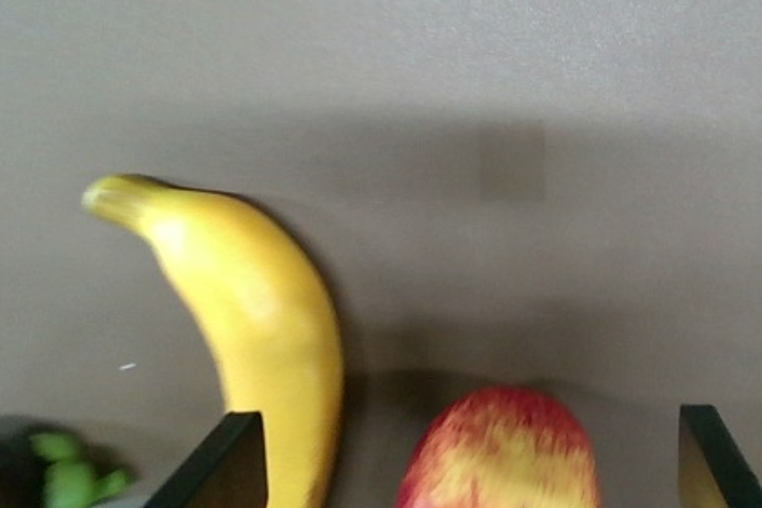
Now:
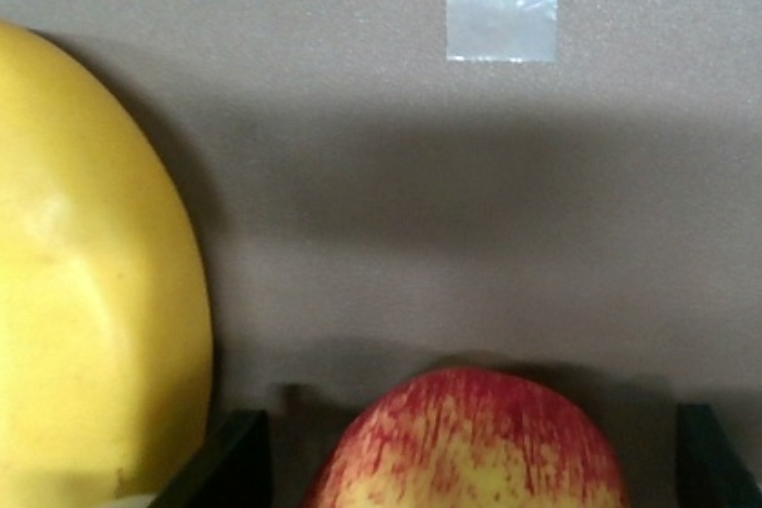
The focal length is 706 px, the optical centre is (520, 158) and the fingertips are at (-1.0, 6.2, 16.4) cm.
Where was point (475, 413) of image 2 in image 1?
[506, 411]
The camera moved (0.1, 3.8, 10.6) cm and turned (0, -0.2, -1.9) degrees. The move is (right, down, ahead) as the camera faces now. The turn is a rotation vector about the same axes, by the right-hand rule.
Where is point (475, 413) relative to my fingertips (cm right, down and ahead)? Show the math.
Match in image 1: (506, 411)
Lens distortion: small, but the parallax is too slight for a reliable depth
Estimated depth ≈ 13.0 cm
Right of the camera = (x - centre x) × depth / focal length = (475 - 520) × 13.0 / 706 = -0.8 cm
Down from the camera = (y - centre y) × depth / focal length = (413 - 158) × 13.0 / 706 = 4.7 cm
From the fingertips = (right, down, depth) - fingertips = (-0.8, 4.7, 13.0) - (-1.0, 6.2, 16.4) = (0.2, -1.5, -3.4) cm
Would closing now pinch that exact spot? maybe
